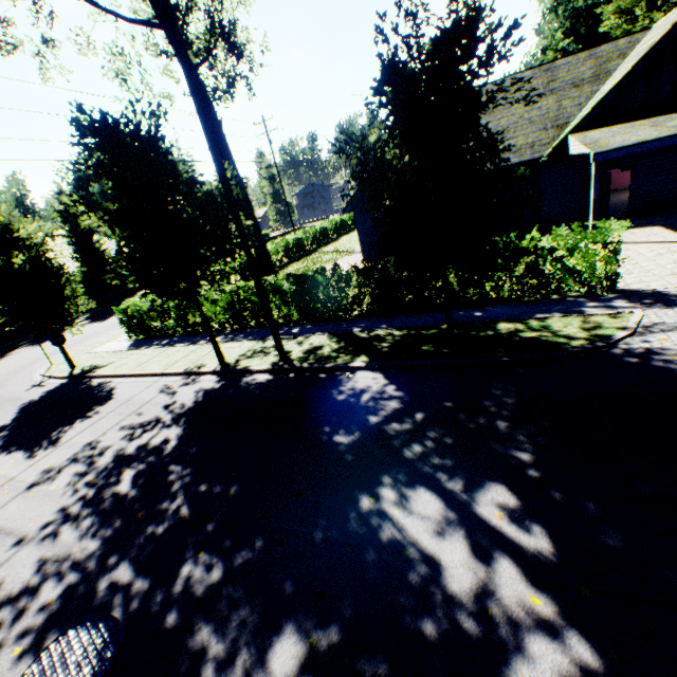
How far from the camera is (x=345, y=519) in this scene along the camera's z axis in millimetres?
4547

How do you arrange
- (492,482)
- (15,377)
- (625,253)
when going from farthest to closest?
(15,377), (625,253), (492,482)

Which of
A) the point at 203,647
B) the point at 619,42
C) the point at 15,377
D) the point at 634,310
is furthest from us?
the point at 619,42

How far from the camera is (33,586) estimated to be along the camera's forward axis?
475cm

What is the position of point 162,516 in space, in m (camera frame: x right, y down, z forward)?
(-2.80, 2.84, 5.39)

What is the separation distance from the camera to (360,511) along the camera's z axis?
4613mm

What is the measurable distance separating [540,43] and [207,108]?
60.6 metres

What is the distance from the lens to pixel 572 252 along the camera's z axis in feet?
30.5

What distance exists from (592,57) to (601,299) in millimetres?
16970

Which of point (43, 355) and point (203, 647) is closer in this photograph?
point (203, 647)

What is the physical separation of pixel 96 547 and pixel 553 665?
19.5 feet

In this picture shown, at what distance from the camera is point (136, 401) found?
32.1 ft

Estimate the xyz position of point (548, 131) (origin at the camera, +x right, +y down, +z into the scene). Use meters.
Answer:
(10.08, -9.93, 16.25)

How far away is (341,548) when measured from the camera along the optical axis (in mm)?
4188

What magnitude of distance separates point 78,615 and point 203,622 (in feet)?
5.86

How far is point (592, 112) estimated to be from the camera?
47.4 ft

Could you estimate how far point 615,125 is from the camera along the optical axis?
1400 cm

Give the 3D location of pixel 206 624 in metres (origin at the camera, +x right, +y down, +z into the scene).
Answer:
(-1.45, 3.16, 3.74)

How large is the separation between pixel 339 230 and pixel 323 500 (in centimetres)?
3789

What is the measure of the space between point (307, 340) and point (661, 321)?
8579mm

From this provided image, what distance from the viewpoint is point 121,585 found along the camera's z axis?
4430mm

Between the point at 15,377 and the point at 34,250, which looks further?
the point at 15,377

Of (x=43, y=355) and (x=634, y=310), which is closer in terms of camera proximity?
(x=634, y=310)
